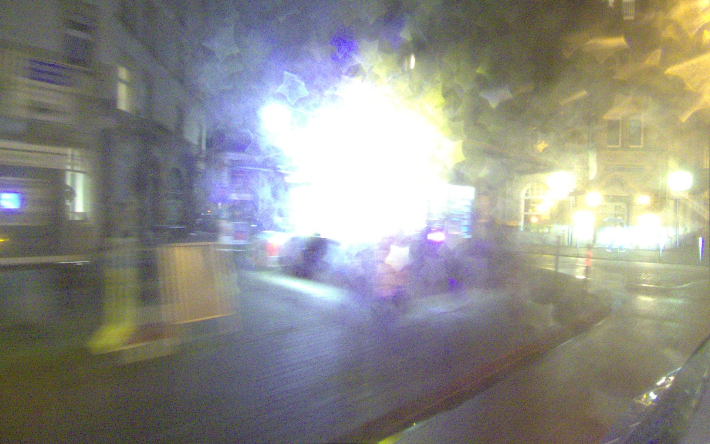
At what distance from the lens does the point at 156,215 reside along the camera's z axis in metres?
19.4

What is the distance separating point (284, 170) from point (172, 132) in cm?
1357

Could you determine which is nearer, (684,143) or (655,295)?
(655,295)

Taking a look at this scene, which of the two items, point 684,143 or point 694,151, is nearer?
point 684,143

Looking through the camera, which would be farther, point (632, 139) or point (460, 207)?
point (632, 139)

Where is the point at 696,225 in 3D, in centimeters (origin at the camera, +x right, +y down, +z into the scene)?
(2493, 54, 2640)

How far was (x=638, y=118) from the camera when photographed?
66.5 feet

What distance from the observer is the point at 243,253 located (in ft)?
42.6

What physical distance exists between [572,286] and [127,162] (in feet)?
56.3

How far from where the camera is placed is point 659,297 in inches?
295

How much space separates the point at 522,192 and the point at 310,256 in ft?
61.4

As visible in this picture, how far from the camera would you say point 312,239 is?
8.75 metres

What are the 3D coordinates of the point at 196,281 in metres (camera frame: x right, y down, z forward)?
(-3.15, 1.26, 7.51)

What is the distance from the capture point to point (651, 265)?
42.2ft

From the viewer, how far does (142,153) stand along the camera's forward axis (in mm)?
16685

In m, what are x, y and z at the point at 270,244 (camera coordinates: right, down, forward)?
(-1.98, 0.64, 9.09)

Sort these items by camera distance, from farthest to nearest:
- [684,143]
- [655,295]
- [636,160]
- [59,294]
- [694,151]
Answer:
[694,151] > [684,143] > [636,160] > [655,295] > [59,294]

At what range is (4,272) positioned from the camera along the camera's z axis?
3.27 meters

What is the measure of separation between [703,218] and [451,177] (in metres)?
33.3

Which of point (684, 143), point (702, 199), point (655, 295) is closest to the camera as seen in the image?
point (655, 295)

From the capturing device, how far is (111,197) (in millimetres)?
14401

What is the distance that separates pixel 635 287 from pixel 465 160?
496cm

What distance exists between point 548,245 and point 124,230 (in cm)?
2100
